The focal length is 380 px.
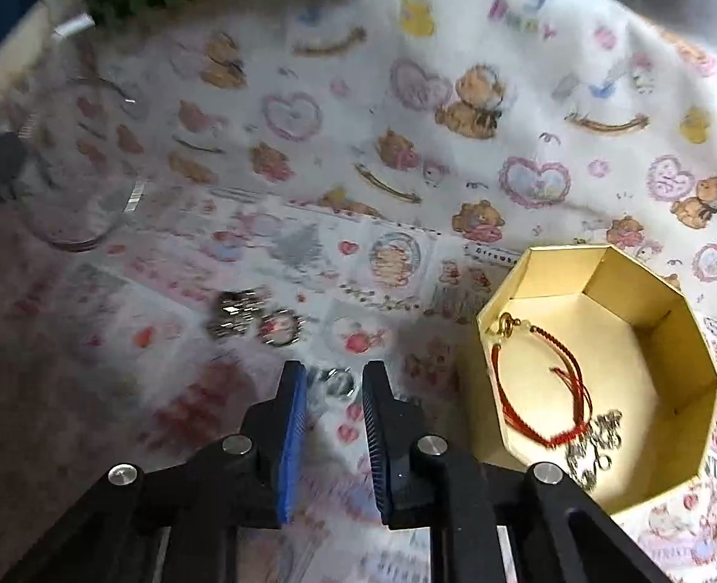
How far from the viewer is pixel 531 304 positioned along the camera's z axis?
182 mm

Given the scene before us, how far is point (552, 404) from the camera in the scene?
0.493 ft

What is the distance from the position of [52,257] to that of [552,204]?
13.23 inches

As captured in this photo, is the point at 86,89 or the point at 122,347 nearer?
the point at 122,347

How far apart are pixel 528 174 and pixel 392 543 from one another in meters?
0.172

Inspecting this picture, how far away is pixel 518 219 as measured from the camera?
190 millimetres

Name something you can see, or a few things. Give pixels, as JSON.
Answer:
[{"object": "small ring", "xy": [338, 384]}, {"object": "red cord bracelet", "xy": [539, 390]}, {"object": "yellow octagonal box", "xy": [700, 346]}]

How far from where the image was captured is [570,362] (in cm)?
16.2

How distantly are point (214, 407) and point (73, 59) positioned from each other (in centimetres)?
27.2

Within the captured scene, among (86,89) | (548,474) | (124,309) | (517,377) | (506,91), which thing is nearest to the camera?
(548,474)

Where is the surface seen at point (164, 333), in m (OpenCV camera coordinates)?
(-0.101, 0.023, 0.179)

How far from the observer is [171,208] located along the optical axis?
238 mm

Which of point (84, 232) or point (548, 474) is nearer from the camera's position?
point (548, 474)

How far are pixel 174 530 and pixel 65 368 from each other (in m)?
0.172

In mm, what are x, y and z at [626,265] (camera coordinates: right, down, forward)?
(135, -11, 156)

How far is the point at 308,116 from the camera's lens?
185 mm

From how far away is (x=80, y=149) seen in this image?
27.0 centimetres

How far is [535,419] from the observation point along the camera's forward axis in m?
0.147
